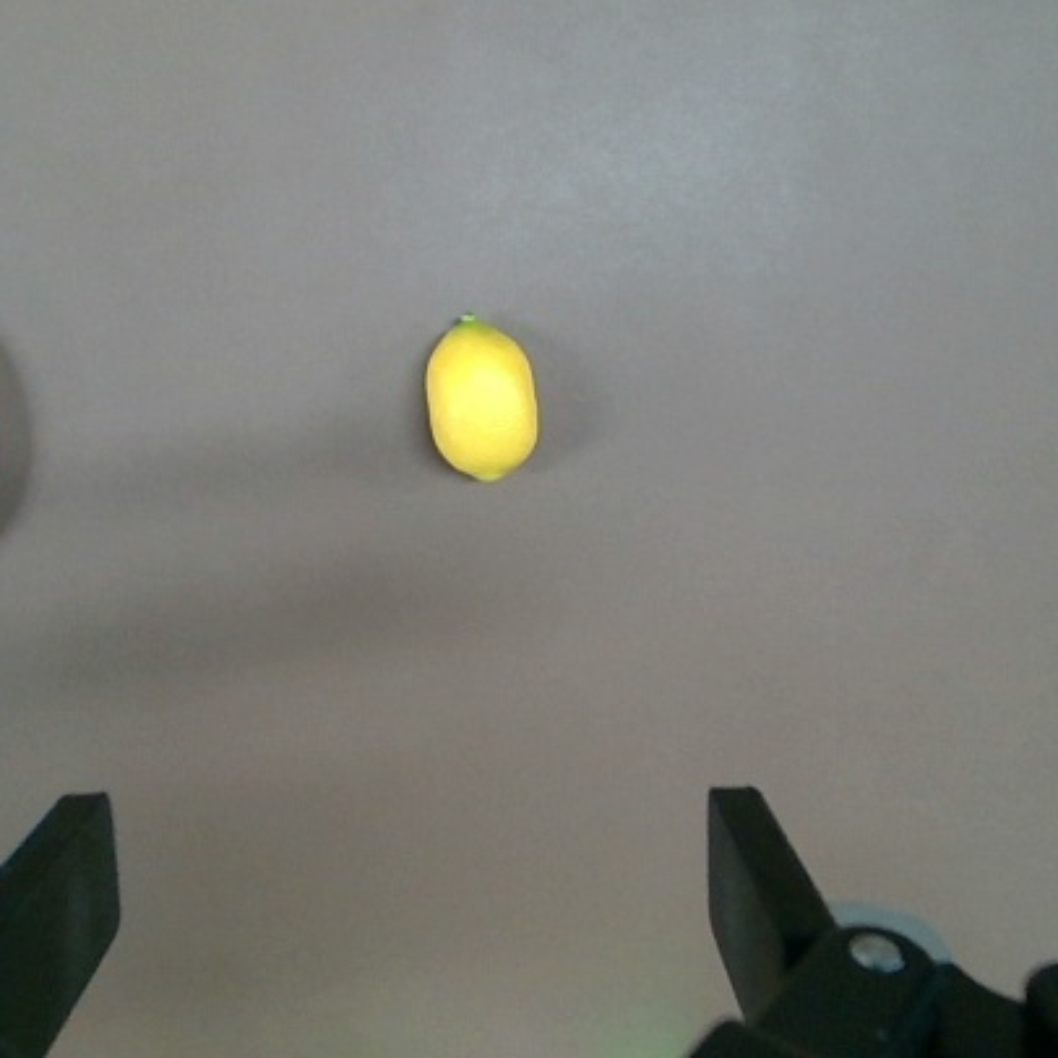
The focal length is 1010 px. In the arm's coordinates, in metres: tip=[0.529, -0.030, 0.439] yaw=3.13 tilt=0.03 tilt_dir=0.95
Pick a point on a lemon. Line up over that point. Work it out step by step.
Lemon: at (483, 400)
Spot straight below the gripper: (468, 442)
Gap right in the image ~ 0.009 m
Gap up in the image ~ 0.023 m
Image right, in the arm's axes = (cos(yaw), sin(yaw)) = (cos(3.13), sin(3.13)) = (-1.000, 0.012)
Image up, in the arm's axes = (-sin(yaw), cos(yaw)) = (-0.012, -1.000)
Move = gap right * image right + gap up * image up = 0.009 * (-1.000, 0.012) + 0.023 * (-0.012, -1.000) = (-0.009, -0.023) m
Target = tip + move = (0.529, -0.030) + (-0.009, -0.023) = (0.520, -0.053) m
Length of the move = sqrt((-0.009)**2 + (-0.023)**2) = 0.025 m
Lined up before moving (within 0.02 m)? 0.025 >= 0.02, so no
